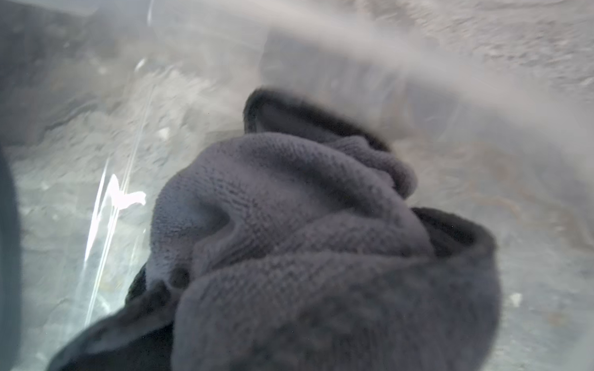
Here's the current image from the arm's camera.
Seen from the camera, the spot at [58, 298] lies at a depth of 14.4 centimeters.
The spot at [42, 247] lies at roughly 14.1 centimeters from the camera.
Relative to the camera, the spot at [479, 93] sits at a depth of 14.6 centimeters.
